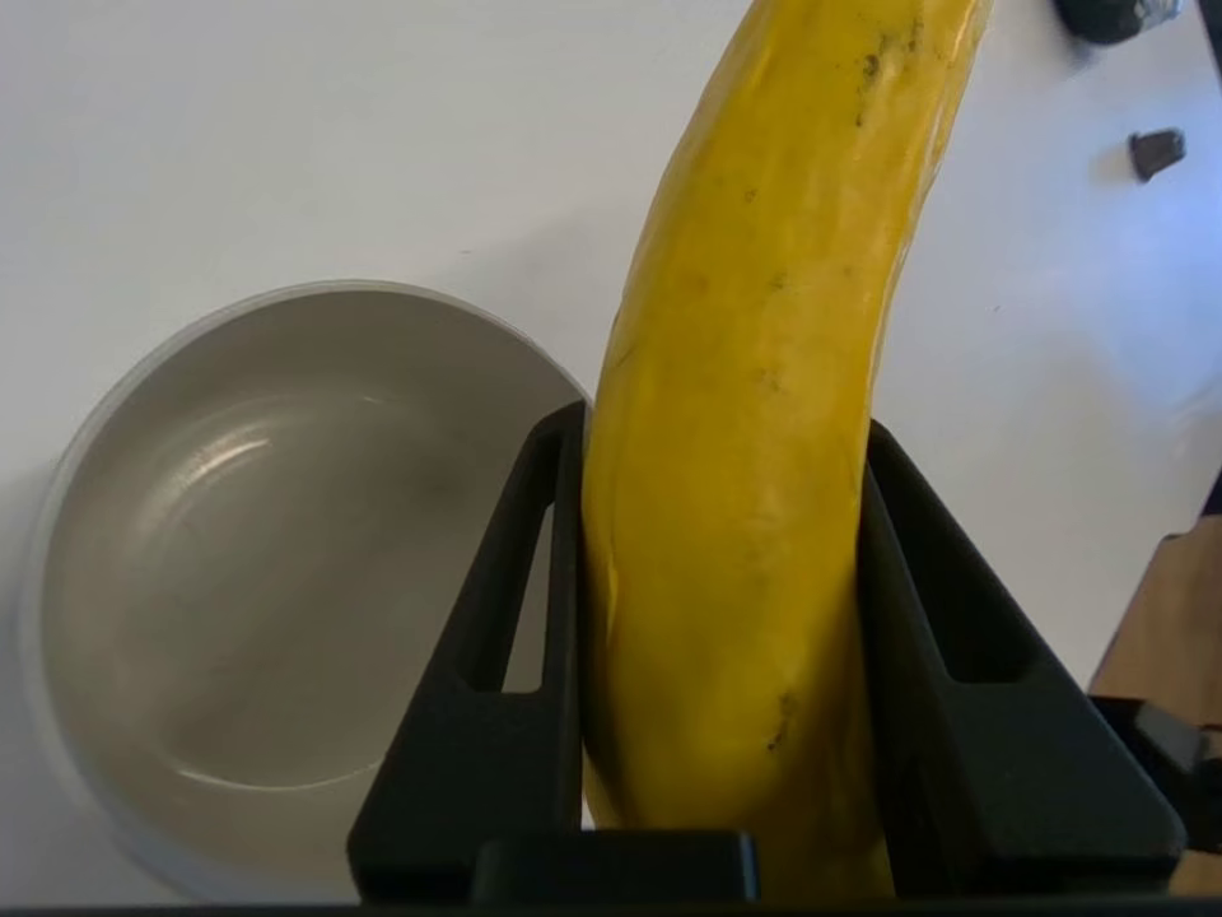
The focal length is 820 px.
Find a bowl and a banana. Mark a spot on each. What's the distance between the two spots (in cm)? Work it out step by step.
Bowl: pixel (99, 419), depth ≈ 12.9 cm
Banana: pixel (760, 419), depth ≈ 8.1 cm
Gap across the image ≈ 9.7 cm
Depth gap = 12.9 - 8.1 = 4.8 cm
Total distance = √(gap across the image² + depth gap²) = √(9.7² + 4.8²) = 10.8 cm
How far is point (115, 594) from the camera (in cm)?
17.0
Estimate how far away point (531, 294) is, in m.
0.252
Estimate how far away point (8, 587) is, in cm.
16.5
